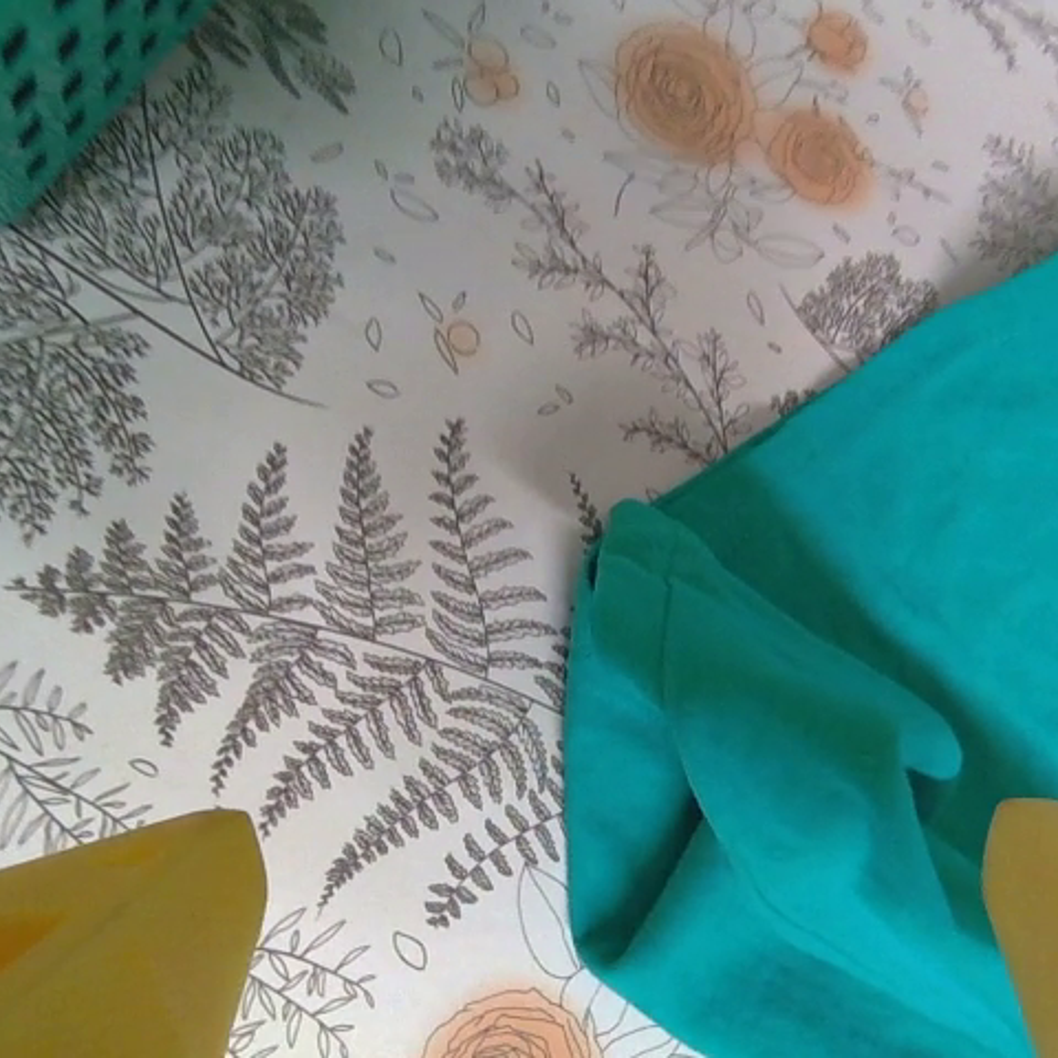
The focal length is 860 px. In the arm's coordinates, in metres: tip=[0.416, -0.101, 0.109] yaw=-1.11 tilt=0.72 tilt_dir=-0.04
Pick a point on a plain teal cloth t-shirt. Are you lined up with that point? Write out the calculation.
Plain teal cloth t-shirt: pixel (1003, 571)
Spot straight below the gripper: (449, 765)
Offset right in the image ≈ 0.152 m
Offset up in the image ≈ 0.044 m
Image right, in the arm's axes = (cos(yaw), sin(yaw)) = (cos(-1.11), sin(-1.11)) = (0.445, -0.896)
Image up, in the arm's axes = (-sin(yaw), cos(yaw)) = (0.896, 0.445)
Move = offset right · image right + offset up · image up = 0.152 · (0.445, -0.896) + 0.044 · (0.896, 0.445) = (0.107, -0.117) m
New position = tip + move = (0.416, -0.101) + (0.107, -0.117) = (0.523, -0.218) m
Distance to move = √(0.107² + (-0.117)²) = 0.159 m
Lined up (within 0.02 m)? 0.159 ≥ 0.02, so no
